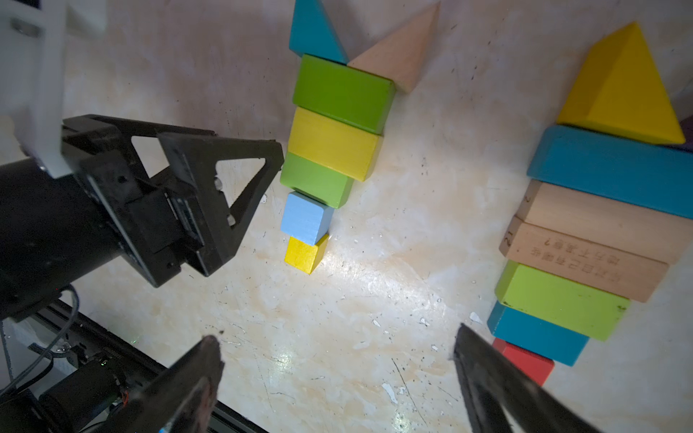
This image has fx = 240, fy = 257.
how much further does the gripper need to advance to be level with the light blue cube at 306,218
Use metres. No need to be exact. Reply in plain English.
=> 0.10 m more.
Work out how much the end effector should move sideways and vertically to point at the shorter green brick at 326,185. Use metres. No need to be exact. Reply in plain English.
=> Roughly 0.01 m to the left and 0.02 m up.
The wide green brick at 350,95 relative to the end effector axis, up/down, as seen from the wrist camera, in metres? No need to be exact. Reply in plain English.
=> Roughly 0.08 m up.
